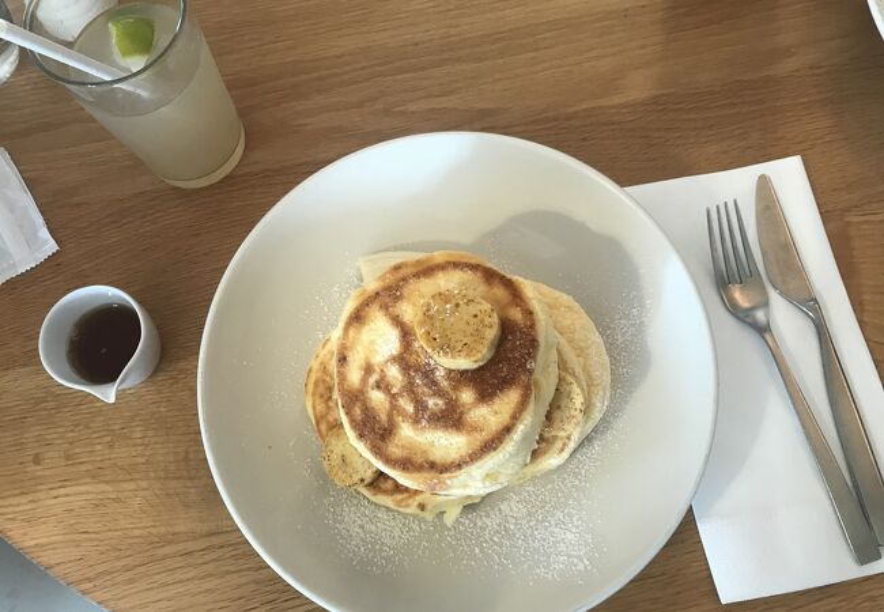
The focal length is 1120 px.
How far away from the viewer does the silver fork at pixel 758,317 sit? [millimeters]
About 554 millimeters from the camera.
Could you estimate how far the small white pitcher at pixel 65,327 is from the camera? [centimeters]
56.1 centimeters.
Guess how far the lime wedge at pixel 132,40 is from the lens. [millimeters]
Its depth is about 538 millimeters.
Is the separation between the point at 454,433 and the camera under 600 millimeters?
yes
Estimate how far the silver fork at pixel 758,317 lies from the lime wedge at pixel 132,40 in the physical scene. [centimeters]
Estimated: 33.4 centimeters.
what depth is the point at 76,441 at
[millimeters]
Roughly 566 millimeters.
